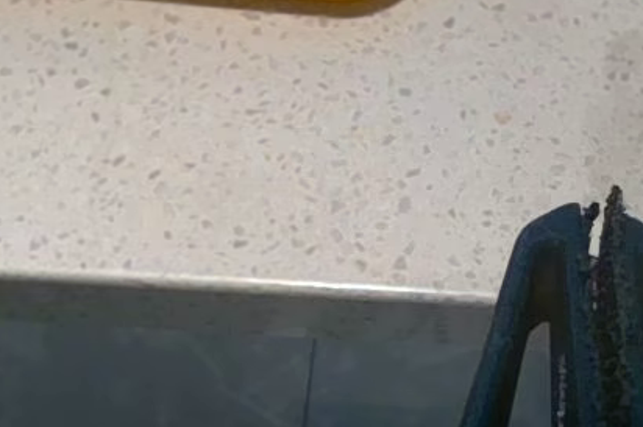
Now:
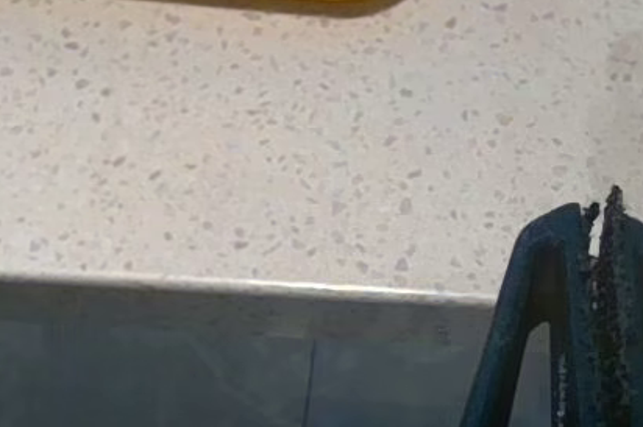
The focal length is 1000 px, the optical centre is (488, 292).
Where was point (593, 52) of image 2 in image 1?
[591, 51]
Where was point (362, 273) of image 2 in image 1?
[361, 272]
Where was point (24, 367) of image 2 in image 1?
[24, 368]
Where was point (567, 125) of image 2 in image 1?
[565, 124]
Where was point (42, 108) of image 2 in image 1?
[42, 107]
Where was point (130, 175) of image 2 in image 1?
[129, 174]
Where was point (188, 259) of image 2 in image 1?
[187, 258]
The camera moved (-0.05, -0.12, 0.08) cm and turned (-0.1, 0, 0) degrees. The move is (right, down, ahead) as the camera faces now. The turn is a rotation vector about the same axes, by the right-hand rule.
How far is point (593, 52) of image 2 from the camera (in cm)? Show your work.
Match in image 1: (591, 51)
Lens distortion: small
Corrected for the turn = (591, 51) rotated by (0.1, 0, 0) degrees = (591, 49)
Shift in y = 49 - 52 = -3 px, too small to triangulate
Depth by eye ~ 32.0 cm
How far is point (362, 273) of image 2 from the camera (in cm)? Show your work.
Match in image 1: (361, 272)
Lens distortion: small
Corrected for the turn = (361, 272) rotated by (0.1, 0, 0) degrees = (361, 270)
Shift in y = 270 - 273 = -3 px, too small to triangulate
Depth by eye ~ 28.7 cm
